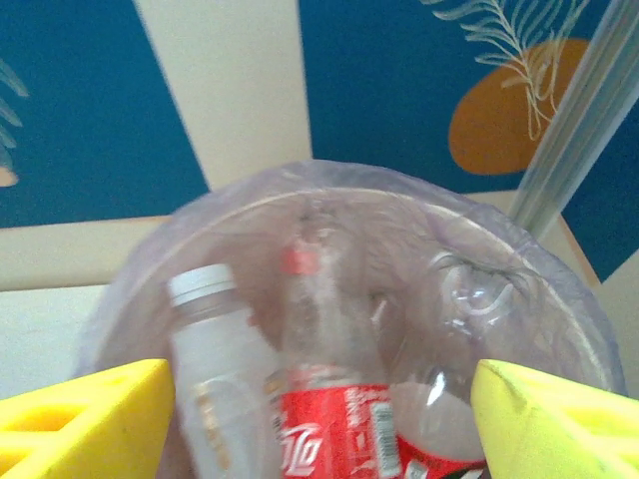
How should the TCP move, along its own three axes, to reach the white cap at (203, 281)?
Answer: 74 millimeters left / 61 millimeters down / 137 millimeters forward
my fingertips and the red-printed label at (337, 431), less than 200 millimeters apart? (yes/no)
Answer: Yes
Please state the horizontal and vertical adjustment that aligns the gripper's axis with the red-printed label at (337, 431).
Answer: 8 millimeters right / 97 millimeters down
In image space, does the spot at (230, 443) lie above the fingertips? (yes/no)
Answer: No
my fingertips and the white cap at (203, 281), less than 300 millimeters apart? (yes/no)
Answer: Yes
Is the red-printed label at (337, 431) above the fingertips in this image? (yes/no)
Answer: No
